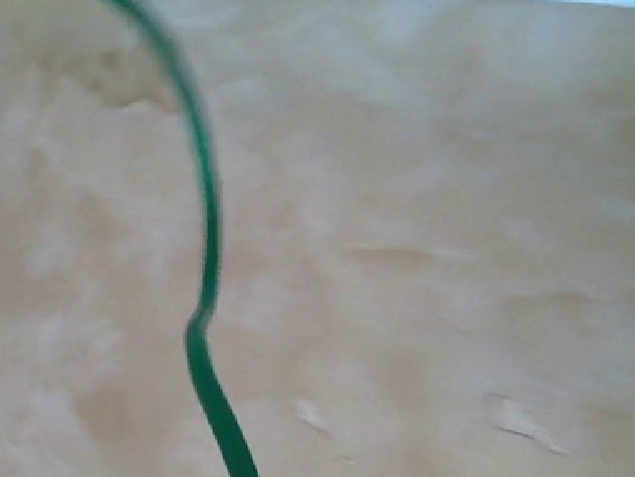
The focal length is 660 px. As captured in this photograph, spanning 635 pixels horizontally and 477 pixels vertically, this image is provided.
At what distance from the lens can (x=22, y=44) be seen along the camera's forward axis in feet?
0.848

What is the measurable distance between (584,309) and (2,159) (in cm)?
21.9

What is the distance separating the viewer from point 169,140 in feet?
0.693

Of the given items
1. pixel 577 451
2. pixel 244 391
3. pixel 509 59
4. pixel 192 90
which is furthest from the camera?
pixel 192 90

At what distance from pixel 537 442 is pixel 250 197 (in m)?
0.100

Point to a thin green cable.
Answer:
[212,235]

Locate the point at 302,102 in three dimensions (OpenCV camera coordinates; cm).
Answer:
(-0.4, -3.8, 18.8)

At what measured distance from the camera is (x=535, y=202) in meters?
0.153

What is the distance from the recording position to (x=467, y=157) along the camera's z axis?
163 millimetres

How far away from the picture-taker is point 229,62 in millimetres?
204

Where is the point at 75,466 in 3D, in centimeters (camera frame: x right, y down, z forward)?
(-8.2, 7.7, 21.1)

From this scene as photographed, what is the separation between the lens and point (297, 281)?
180mm

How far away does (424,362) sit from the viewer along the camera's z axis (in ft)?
0.523

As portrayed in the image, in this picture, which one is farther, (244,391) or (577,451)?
(244,391)

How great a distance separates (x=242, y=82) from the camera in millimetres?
200

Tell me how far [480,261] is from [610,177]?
0.032m

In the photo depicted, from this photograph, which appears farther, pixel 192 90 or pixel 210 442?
pixel 192 90

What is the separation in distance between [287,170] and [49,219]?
103mm
